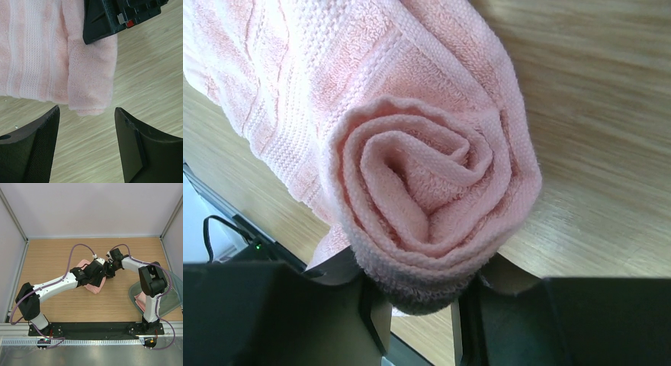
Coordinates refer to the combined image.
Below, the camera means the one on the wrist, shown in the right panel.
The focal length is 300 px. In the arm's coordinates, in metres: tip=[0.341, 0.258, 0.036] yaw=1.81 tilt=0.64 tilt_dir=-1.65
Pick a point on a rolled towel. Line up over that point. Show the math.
Rolled towel: at (427, 191)
Going straight down, the gripper lands at: (448, 192)
Gap right in the image ≈ 0.019 m (measured in the arm's xy plane; from this camera angle, the point appears left of the landing spot)
Gap up in the image ≈ 0.044 m
Image right, in the arm's axes = (cos(yaw), sin(yaw)) = (cos(1.81), sin(1.81)) = (-0.237, 0.972)
Image up, in the arm's axes = (-sin(yaw), cos(yaw)) = (-0.972, -0.237)
Move = gap right * image right + gap up * image up = 0.019 * (-0.237, 0.972) + 0.044 * (-0.972, -0.237) = (-0.047, 0.008) m
Target = tip + move = (0.341, 0.258) + (-0.047, 0.008) = (0.294, 0.266) m
Distance to move = sqrt((-0.047)^2 + 0.008^2) = 0.048 m
Already lined up (within 0.02 m)? 0.048 >= 0.02, so no
